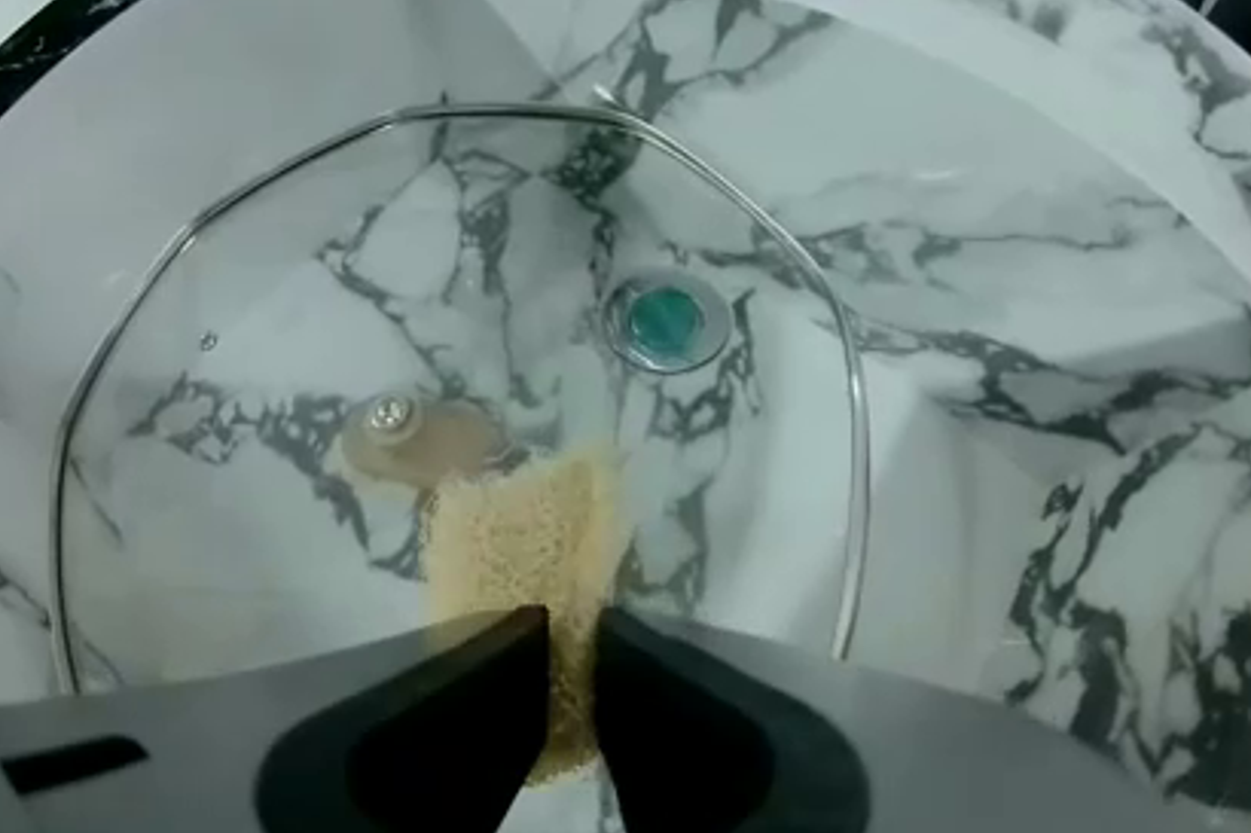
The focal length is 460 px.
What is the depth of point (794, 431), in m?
0.176
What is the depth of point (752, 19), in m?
0.117
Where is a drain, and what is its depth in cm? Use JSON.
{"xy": [669, 321], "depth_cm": 20.8}
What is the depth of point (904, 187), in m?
0.123
